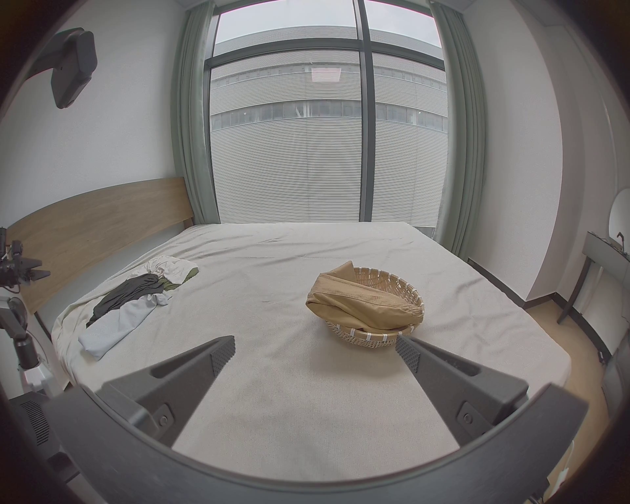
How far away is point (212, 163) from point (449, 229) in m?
2.260

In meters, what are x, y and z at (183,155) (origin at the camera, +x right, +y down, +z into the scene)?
(-1.160, -0.856, 1.140)

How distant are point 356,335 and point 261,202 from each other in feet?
4.739

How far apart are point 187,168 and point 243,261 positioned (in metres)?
1.191

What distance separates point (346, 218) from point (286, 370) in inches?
54.80

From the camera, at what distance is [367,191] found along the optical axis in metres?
1.322

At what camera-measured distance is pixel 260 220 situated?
1544mm

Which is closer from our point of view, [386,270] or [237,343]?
[237,343]

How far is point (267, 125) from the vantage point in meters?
1.219

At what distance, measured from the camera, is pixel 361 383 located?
27.2 centimetres

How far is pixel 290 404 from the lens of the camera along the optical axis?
0.786 feet

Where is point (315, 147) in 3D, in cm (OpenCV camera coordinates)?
(0.7, -88.5, 129.9)

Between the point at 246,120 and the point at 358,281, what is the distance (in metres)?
1.594

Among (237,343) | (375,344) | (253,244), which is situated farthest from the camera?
(253,244)

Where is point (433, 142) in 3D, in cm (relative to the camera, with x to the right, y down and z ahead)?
(102.8, -94.6, 111.7)

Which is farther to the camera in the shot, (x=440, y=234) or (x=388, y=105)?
(x=440, y=234)

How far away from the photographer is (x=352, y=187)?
56.14 inches

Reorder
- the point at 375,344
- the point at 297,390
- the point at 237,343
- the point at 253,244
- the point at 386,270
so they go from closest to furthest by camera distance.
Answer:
the point at 297,390, the point at 375,344, the point at 237,343, the point at 386,270, the point at 253,244

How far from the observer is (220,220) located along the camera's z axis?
1537mm

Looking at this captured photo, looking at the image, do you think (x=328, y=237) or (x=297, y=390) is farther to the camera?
(x=328, y=237)

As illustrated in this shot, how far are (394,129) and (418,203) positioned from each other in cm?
66.3

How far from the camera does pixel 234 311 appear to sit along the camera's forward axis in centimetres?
46.6

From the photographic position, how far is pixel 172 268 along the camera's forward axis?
24.27 inches
